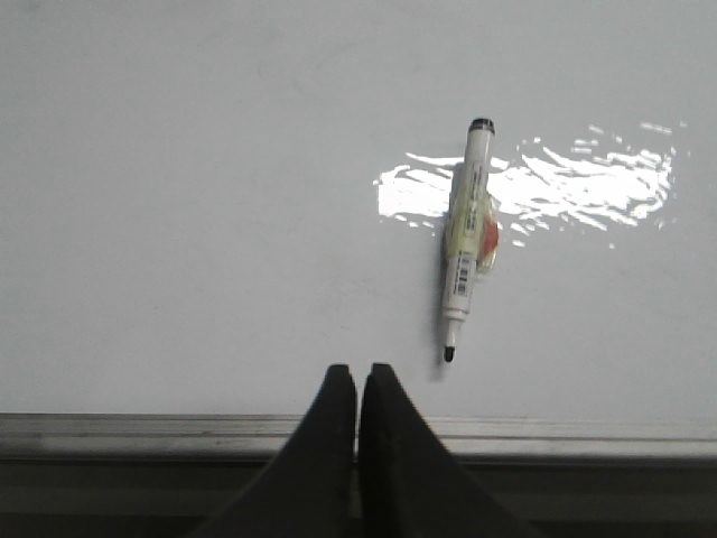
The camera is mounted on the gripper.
Would a 10 centimeters advance of the TCP along its approach vector fall short of the pen? True or false? -> true
In which lateral direction, left or right, does the pen sit relative to the gripper? -> right
